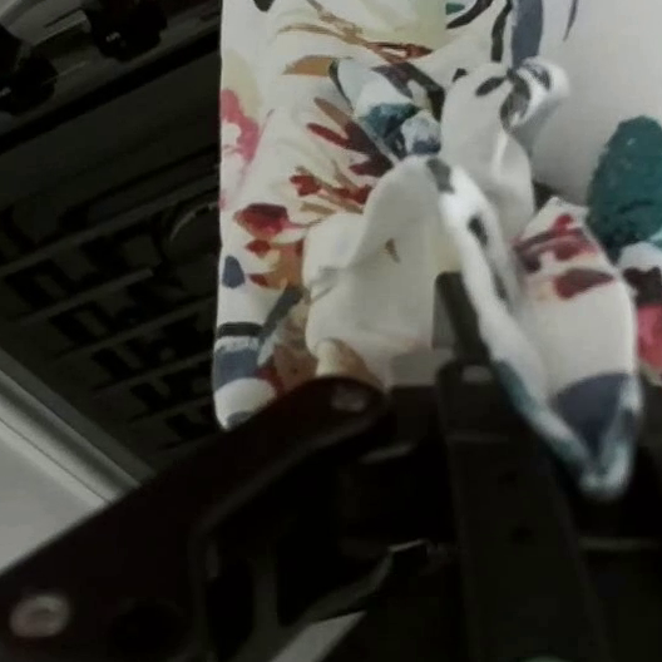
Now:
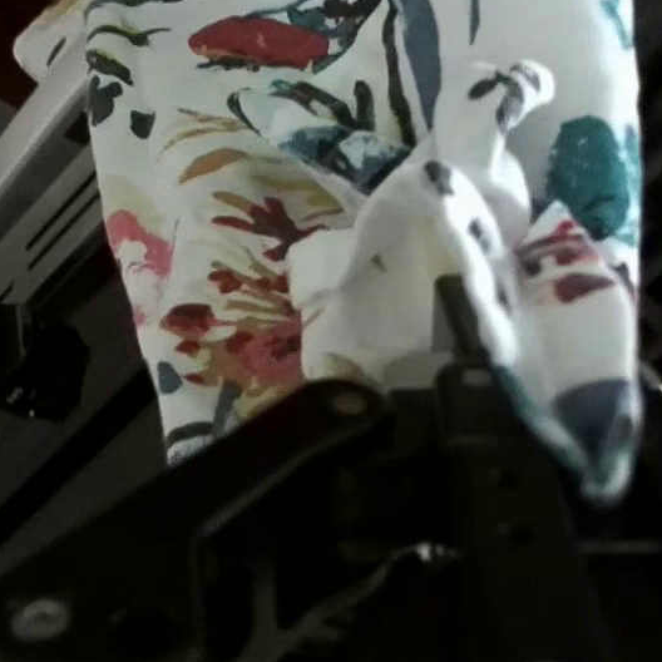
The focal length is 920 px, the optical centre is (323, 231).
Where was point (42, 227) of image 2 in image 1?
out of view
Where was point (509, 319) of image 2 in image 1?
moved
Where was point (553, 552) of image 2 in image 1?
on the gripper
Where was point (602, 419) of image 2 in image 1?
on the gripper
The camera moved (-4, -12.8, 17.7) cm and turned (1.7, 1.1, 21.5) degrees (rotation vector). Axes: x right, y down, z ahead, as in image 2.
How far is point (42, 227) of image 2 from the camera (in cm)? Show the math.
Same point in image 1: out of view, so can't triangulate
Estimated depth ≈ 52.2 cm
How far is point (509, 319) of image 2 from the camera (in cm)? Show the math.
Same point in image 1: it moved, so can't triangulate
Estimated depth ≈ 13.5 cm
